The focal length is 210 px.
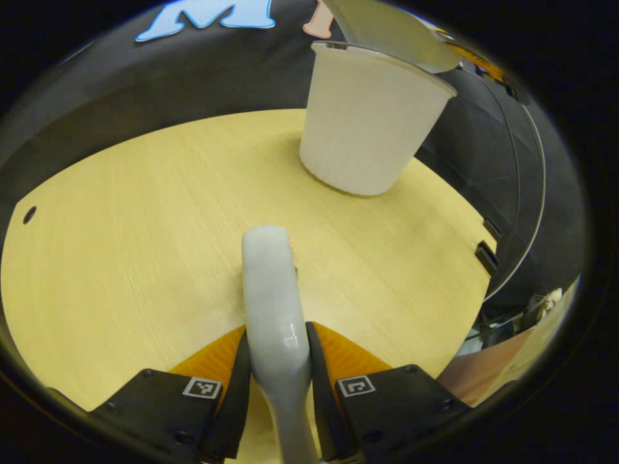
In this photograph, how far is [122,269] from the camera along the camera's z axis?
17.9 cm

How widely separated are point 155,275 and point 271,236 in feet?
0.551

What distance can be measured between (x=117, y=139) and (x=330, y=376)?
668mm

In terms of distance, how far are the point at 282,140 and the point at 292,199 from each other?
22.7 centimetres

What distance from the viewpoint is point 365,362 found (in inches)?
3.51

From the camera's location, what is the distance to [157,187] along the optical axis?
274 millimetres

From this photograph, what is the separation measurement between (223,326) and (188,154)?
1.227ft

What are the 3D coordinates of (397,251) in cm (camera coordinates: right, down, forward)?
(14.6, 3.4, 31.7)

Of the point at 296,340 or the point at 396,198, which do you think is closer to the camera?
the point at 296,340

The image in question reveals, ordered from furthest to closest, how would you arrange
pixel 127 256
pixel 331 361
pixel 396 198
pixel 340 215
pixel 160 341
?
pixel 396 198 > pixel 340 215 > pixel 127 256 > pixel 160 341 > pixel 331 361

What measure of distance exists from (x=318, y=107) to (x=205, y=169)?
235 millimetres

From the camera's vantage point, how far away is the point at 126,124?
298 millimetres

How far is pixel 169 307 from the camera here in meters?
0.177

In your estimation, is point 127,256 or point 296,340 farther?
point 127,256

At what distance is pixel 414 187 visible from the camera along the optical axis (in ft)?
1.556

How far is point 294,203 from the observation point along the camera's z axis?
0.325 m

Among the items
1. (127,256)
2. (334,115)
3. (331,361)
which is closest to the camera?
(331,361)

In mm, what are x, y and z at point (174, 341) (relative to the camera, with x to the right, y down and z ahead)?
(-138, 134, 155)

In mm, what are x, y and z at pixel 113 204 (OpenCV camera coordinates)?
(-326, -57, 228)

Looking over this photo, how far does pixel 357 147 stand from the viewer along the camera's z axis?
289mm

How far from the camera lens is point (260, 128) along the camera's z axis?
1.553ft

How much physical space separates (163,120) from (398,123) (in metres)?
0.562

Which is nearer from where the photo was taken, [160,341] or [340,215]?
[160,341]
